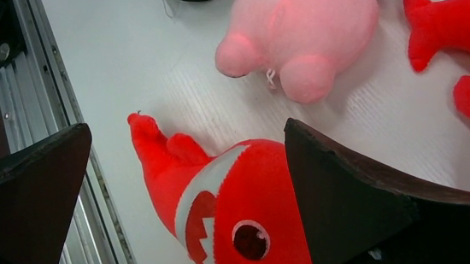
Quick sanity check: is the pink animal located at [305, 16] closer than 80 mm to the end effector tips?
a) Yes b) No
b
Please report the left/right offset of the red shark located at [227, 206] from the gripper.
a) left: 23 mm b) right: 23 mm
b
For this image, determine the depth of the red shark located at [227, 206].
a) 382 mm b) 207 mm
b
